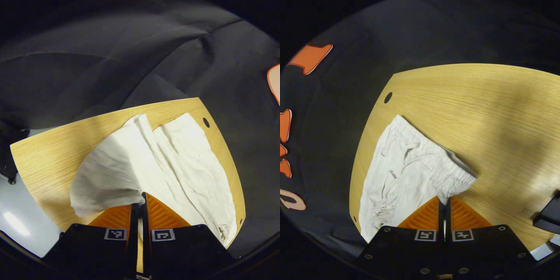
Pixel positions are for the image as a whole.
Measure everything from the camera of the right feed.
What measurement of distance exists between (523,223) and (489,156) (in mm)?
119

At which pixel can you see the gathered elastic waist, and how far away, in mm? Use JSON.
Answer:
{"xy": [449, 170], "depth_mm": 149}

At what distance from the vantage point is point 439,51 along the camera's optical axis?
1.532 ft

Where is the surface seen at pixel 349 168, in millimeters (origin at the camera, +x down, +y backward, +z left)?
(175, -603, 401)

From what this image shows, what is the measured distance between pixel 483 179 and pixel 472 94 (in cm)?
15.8

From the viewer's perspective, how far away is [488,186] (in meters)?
0.133

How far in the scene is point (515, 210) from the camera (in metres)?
0.095

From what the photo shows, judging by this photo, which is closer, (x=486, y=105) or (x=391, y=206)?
(x=486, y=105)

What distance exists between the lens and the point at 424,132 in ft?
0.816

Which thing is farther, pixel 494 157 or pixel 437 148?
pixel 437 148

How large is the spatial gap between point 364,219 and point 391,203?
31.8 centimetres

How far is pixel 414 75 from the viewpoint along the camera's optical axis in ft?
1.222

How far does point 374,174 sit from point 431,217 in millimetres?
308

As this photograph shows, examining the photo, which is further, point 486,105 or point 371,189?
point 371,189

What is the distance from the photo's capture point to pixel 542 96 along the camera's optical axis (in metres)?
0.099

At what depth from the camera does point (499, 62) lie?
455 mm

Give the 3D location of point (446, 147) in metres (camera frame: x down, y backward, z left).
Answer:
(0.014, -0.199, -0.043)

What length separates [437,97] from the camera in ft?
0.832
